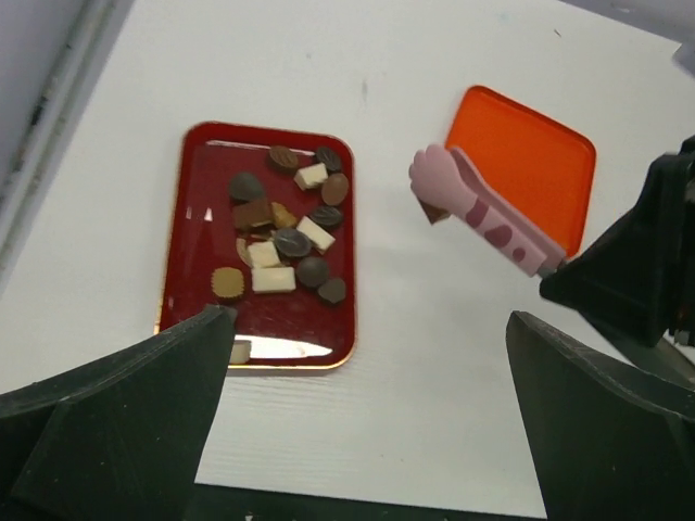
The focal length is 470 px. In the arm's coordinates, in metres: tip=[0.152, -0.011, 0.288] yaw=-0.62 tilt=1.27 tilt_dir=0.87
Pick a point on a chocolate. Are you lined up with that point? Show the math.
Chocolate: pixel (336, 187)
Spot straight below the gripper: (301, 399)
Error right in the picture ≈ 0.019 m
Error up in the picture ≈ 0.203 m
Picture right, in the arm's axes = (cos(yaw), sin(yaw)) = (cos(-0.62), sin(-0.62)) = (0.814, -0.581)
Picture up, in the arm's axes = (-sin(yaw), cos(yaw)) = (0.581, 0.814)
Move = error right × picture right + error up × picture up = 0.019 × (0.814, -0.581) + 0.203 × (0.581, 0.814) = (0.133, 0.154) m
Goal = tip + move = (0.152, -0.011) + (0.133, 0.154) = (0.285, 0.143) m
Distance to move = √(0.133² + 0.154²) = 0.203 m
Lined up (within 0.02 m)? 0.203 ≥ 0.02, so no
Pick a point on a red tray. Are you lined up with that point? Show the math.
Red tray: pixel (224, 151)
Spot straight below the gripper: (301, 399)
Error right in the picture ≈ -0.093 m
Error up in the picture ≈ 0.235 m
Picture right, in the arm's axes = (cos(yaw), sin(yaw)) = (cos(-0.62), sin(-0.62)) = (0.814, -0.581)
Picture up, in the arm's axes = (-sin(yaw), cos(yaw)) = (0.581, 0.814)
Move = error right × picture right + error up × picture up = -0.093 × (0.814, -0.581) + 0.235 × (0.581, 0.814) = (0.061, 0.245) m
Goal = tip + move = (0.152, -0.011) + (0.061, 0.245) = (0.213, 0.234) m
Distance to move = √(0.061² + 0.245²) = 0.252 m
Lined up (within 0.02 m)? 0.252 ≥ 0.02, so no
